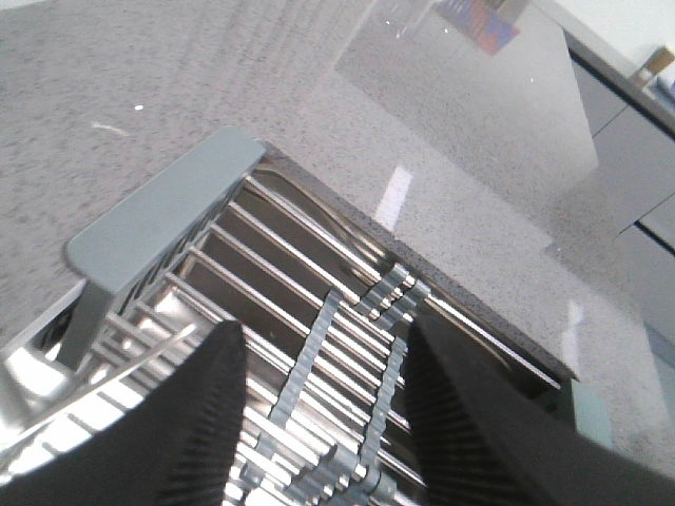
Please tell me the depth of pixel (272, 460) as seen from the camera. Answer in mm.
318 mm.
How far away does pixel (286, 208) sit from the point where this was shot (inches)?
16.8 in.
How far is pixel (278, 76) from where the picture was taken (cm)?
50.5 cm.
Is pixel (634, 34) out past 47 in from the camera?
Yes.
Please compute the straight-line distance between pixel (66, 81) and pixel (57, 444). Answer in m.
0.221 m.
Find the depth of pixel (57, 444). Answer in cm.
26.9 cm.
